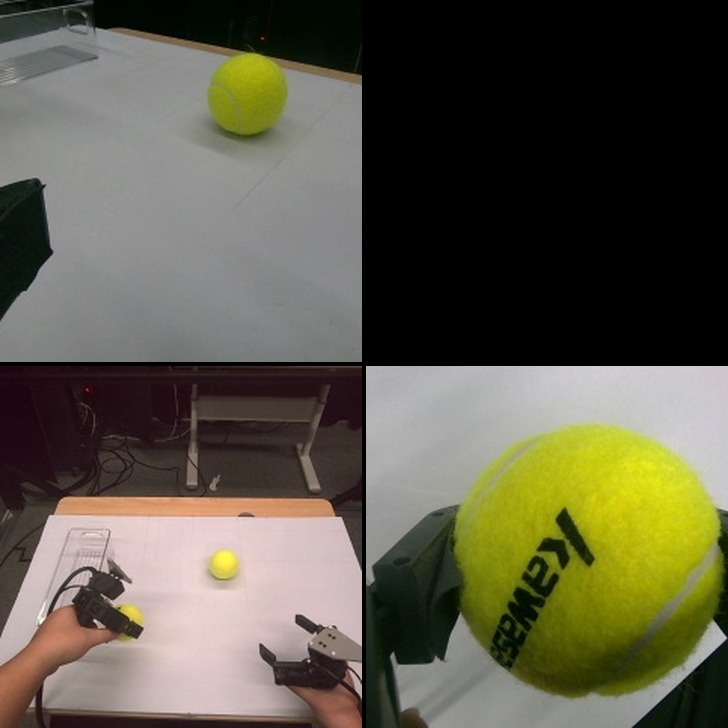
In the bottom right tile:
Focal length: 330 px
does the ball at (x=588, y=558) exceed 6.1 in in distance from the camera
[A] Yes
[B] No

B

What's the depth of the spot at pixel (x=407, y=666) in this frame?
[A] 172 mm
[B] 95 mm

A

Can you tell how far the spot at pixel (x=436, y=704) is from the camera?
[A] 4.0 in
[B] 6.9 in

B

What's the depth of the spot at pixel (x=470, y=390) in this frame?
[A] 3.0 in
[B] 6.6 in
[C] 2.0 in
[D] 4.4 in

B

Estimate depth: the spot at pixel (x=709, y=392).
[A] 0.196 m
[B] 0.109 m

A

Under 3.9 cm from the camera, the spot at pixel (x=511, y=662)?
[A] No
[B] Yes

A

